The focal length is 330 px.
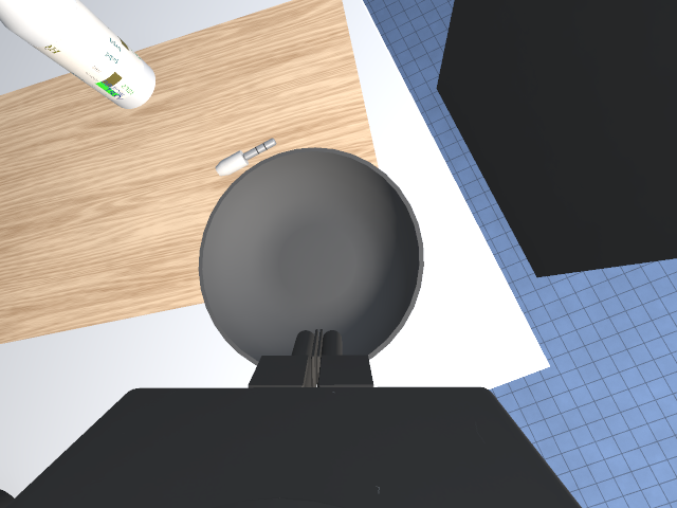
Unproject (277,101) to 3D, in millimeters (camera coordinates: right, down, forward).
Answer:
(-54, -135, 290)

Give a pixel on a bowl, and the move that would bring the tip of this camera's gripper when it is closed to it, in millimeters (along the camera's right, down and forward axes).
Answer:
(311, 255), offset (-11, -50, 87)

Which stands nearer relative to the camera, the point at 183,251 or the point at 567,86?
the point at 183,251

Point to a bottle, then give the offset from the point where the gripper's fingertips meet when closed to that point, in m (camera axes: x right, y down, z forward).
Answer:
(81, 47), offset (-0.182, -0.206, 0.071)

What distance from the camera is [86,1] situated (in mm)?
343

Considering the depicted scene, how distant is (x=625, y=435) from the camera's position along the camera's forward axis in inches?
30.97

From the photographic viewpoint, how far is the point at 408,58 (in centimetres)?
100.1

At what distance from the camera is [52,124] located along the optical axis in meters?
0.328

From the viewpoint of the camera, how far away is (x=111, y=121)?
31.7 centimetres

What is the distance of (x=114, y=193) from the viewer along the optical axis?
0.306 meters

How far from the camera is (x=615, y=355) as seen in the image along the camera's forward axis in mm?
812

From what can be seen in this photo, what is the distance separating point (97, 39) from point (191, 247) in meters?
0.172

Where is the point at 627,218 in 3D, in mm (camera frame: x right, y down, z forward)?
(429, -52, 488)

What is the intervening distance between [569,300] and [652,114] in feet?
1.908

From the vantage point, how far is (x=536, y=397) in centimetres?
82.8

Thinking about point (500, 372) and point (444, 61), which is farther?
point (444, 61)

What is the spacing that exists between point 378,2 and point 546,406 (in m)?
1.261

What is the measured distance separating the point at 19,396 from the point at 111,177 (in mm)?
213

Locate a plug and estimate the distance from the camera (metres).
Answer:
[241,158], 0.275 metres

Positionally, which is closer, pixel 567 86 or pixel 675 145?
pixel 675 145
